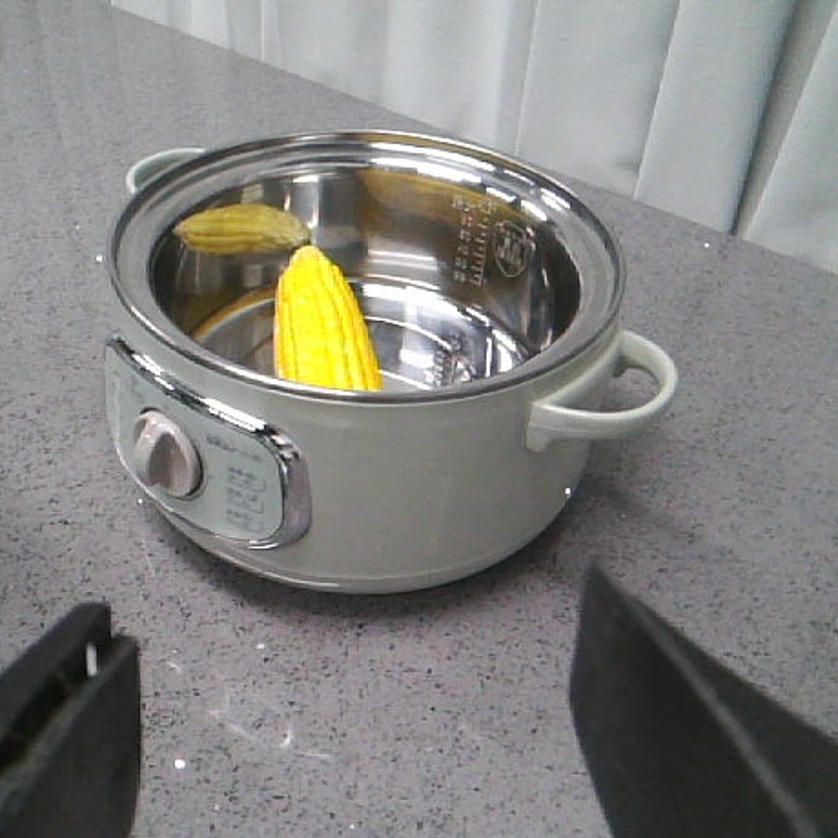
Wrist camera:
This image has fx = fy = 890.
Would the fingertips overshoot the level of the corn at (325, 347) were the gripper moved 0.15 metres forward along its axis? Answer in JSON. Answer: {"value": false}
Say the gripper slides left. Does it end up farther from the pot at (481, 272)? Answer in JSON. Answer: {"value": true}
To bring the pot at (481, 272) to the corn, is the motion to the right or to the left in the image? Answer in JSON. Answer: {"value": "left"}
